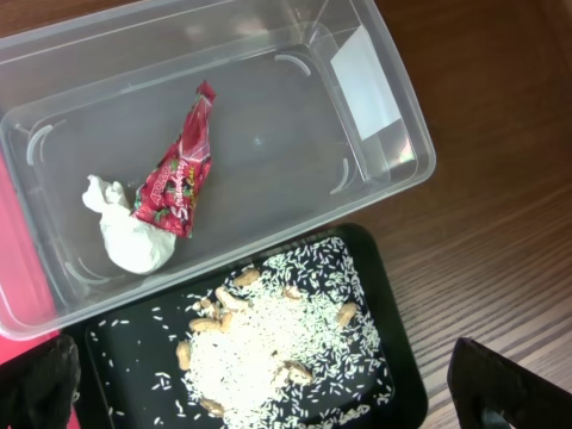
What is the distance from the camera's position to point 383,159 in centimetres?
35.3

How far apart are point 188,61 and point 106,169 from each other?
0.123 m

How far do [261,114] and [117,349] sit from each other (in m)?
0.244

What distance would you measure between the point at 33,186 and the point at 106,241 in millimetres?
88

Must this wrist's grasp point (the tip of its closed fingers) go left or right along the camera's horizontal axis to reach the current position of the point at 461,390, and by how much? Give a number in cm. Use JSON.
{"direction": "right", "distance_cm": 4.6}

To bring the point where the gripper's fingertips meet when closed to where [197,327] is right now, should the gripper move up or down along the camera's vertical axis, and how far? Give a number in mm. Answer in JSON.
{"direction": "down", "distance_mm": 63}

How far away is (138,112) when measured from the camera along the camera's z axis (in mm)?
343

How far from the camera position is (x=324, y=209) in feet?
1.207

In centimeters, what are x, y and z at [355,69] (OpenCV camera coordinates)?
(6.0, -12.5, 33.9)

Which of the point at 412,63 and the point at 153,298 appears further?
the point at 412,63

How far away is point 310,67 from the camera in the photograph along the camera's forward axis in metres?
0.382

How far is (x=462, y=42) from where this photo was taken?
1.400 feet

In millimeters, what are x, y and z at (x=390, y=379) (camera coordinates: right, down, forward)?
(96, 153, 365)

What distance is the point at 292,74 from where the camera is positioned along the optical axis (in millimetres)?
378

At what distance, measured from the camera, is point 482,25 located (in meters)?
0.435

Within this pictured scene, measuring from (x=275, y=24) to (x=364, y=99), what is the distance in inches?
4.16

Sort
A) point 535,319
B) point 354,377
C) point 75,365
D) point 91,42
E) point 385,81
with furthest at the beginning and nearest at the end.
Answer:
point 535,319 > point 354,377 > point 385,81 > point 91,42 > point 75,365

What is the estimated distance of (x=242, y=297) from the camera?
0.344 metres

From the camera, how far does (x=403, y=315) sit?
37.7 cm

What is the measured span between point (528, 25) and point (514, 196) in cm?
19.8

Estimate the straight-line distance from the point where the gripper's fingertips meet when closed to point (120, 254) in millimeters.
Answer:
235

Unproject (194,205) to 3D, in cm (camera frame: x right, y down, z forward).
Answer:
(-7.8, -0.8, 32.6)

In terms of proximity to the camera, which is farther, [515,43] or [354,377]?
[515,43]

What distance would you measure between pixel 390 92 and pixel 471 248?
0.191m

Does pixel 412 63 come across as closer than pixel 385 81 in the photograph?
No

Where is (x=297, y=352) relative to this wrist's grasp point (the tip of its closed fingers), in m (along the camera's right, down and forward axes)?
(0.015, 0.089, 0.253)

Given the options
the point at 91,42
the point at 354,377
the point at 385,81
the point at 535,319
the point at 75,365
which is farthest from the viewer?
the point at 535,319
